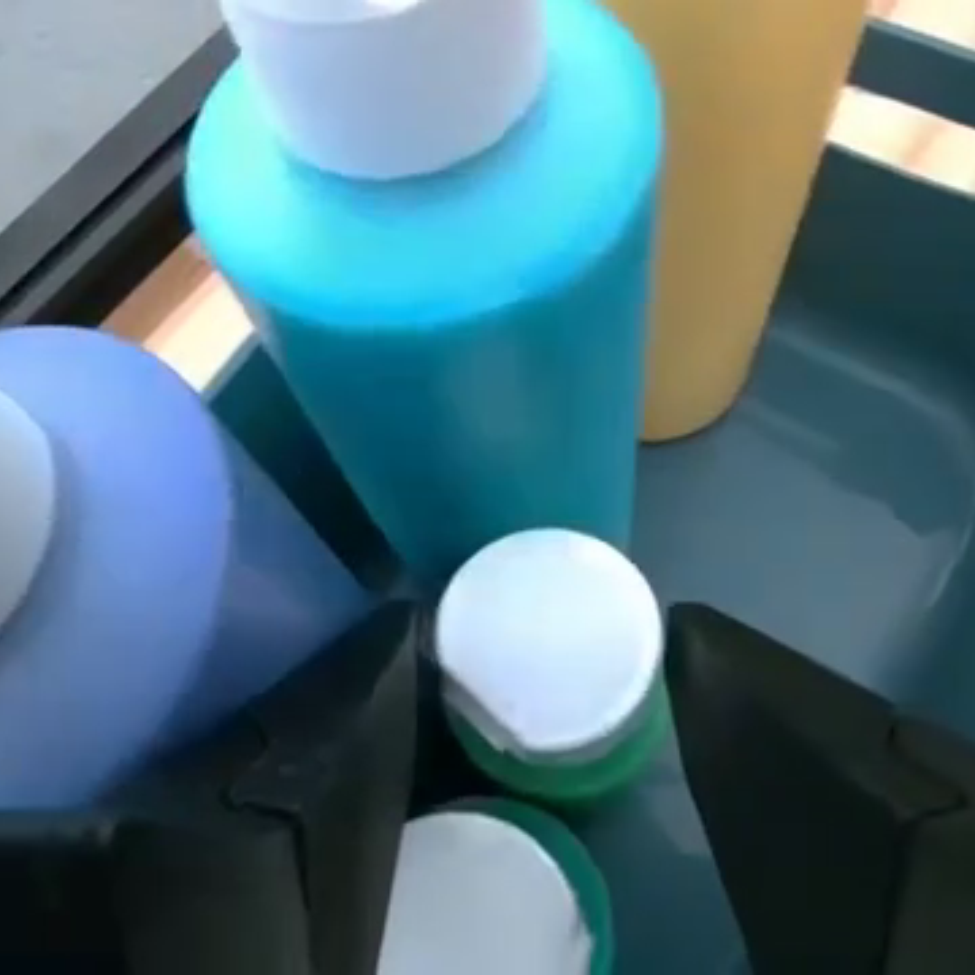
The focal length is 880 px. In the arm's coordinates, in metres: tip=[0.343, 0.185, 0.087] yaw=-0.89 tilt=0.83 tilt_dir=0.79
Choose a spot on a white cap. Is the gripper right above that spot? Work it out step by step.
White cap: pixel (543, 643)
Going straight down, the gripper lands at: (548, 647)
Offset right in the picture ≈ -0.001 m
Offset up in the picture ≈ -0.001 m
Picture right, in the arm's axes = (cos(yaw), sin(yaw)) = (cos(-0.89), sin(-0.89)) = (0.629, -0.777)
Picture up, in the arm's axes = (-sin(yaw), cos(yaw)) = (0.777, 0.629)
Move = offset right · picture right + offset up · picture up = -0.001 · (0.629, -0.777) + (-0.001) · (0.777, 0.629) = (-0.001, 0.000) m
Target = tip + move = (0.343, 0.185) + (-0.001, 0.000) = (0.342, 0.185) m
Distance to move = √((-0.001)² + 0.000²) = 0.001 m
Lined up (within 0.02 m)? 0.001 < 0.02, so yes
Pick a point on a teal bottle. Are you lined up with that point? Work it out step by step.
Teal bottle: pixel (434, 296)
Going straight down, the gripper lands at: (548, 647)
Offset right in the picture ≈ -0.007 m
Offset up in the picture ≈ 0.018 m
Picture right, in the arm's axes = (cos(yaw), sin(yaw)) = (cos(-0.89), sin(-0.89)) = (0.629, -0.777)
Picture up, in the arm's axes = (-sin(yaw), cos(yaw)) = (0.777, 0.629)
Move = offset right · picture right + offset up · picture up = -0.007 · (0.629, -0.777) + 0.018 · (0.777, 0.629) = (0.010, 0.017) m
Target = tip + move = (0.343, 0.185) + (0.010, 0.017) = (0.353, 0.202) m
Distance to move = √(0.010² + 0.017²) = 0.01972 m
Lined up (within 0.02 m)? 0.01972 < 0.02, so yes
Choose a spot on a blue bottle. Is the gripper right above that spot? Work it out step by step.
Blue bottle: pixel (1, 583)
Going straight down, the gripper lands at: (548, 647)
Offset right in the picture ≈ -0.034 m
Offset up in the picture ≈ -0.012 m, after correcting for the viewing angle (in raw pixels, the point is above the landing spot)
Picture right, in the arm's axes = (cos(yaw), sin(yaw)) = (cos(-0.89), sin(-0.89)) = (0.629, -0.777)
Picture up, in the arm's axes = (-sin(yaw), cos(yaw)) = (0.777, 0.629)
Move = offset right · picture right + offset up · picture up = -0.034 · (0.629, -0.777) + (-0.012) · (0.777, 0.629) = (-0.031, 0.019) m
Target = tip + move = (0.343, 0.185) + (-0.031, 0.019) = (0.312, 0.204) m
Distance to move = √((-0.031)² + 0.019²) = 0.036 m
Lined up (within 0.02 m)? 0.036 ≥ 0.02, so no
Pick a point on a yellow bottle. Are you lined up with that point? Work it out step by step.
Yellow bottle: pixel (732, 190)
Going straight down, the gripper lands at: (548, 647)
Offset right in the picture ≈ 0.032 m
Offset up in the picture ≈ 0.071 m
Picture right, in the arm's axes = (cos(yaw), sin(yaw)) = (cos(-0.89), sin(-0.89)) = (0.629, -0.777)
Picture up, in the arm's axes = (-sin(yaw), cos(yaw)) = (0.777, 0.629)
Move = offset right · picture right + offset up · picture up = 0.032 · (0.629, -0.777) + 0.071 · (0.777, 0.629) = (0.075, 0.020) m
Target = tip + move = (0.343, 0.185) + (0.075, 0.020) = (0.418, 0.205) m
Distance to move = √(0.075² + 0.020²) = 0.078 m
Lined up (within 0.02 m)? 0.078 ≥ 0.02, so no
